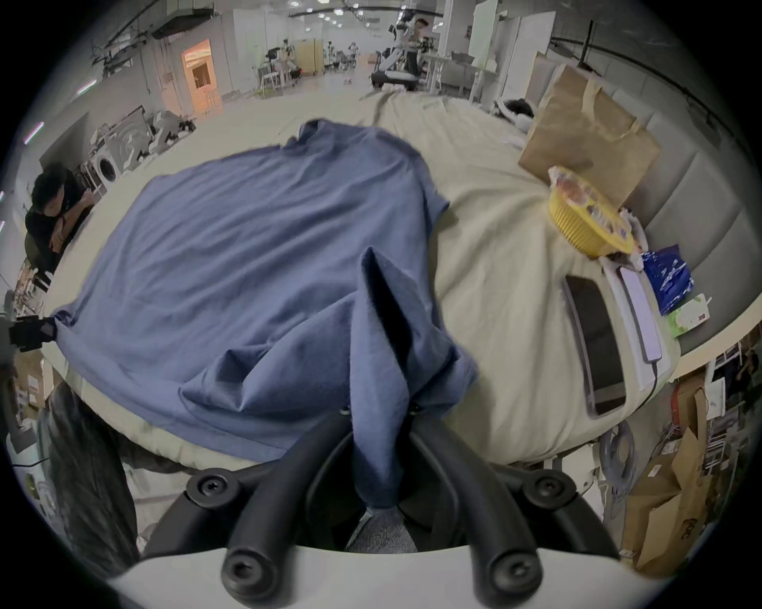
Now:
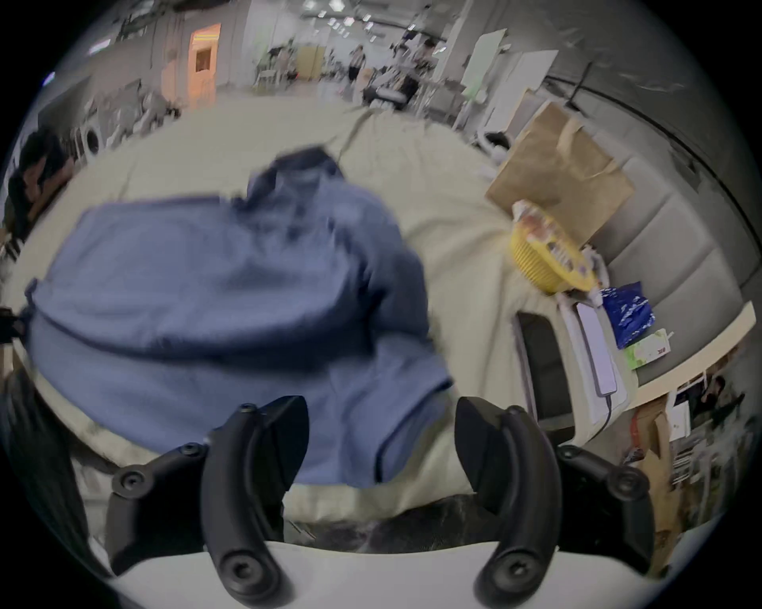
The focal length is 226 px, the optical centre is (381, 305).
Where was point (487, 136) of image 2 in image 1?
[507, 104]
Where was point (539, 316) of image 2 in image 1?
[587, 280]
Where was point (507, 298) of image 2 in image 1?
[554, 263]
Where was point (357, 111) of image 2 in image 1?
[373, 96]
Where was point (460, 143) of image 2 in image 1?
[483, 114]
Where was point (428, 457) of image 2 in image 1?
[492, 424]
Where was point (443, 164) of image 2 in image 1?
[471, 137]
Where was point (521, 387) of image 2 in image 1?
[576, 353]
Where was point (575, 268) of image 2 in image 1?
[615, 231]
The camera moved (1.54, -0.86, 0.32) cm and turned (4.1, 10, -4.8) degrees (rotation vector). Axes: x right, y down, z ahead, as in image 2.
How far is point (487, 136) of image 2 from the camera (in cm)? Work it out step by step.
Same point in image 1: (507, 104)
Lens distortion: too large to triangulate
Estimated depth ≈ 64.0 cm
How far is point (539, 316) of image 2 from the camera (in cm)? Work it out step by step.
Same point in image 1: (587, 280)
Lens distortion: too large to triangulate
Estimated depth ≈ 24.2 cm
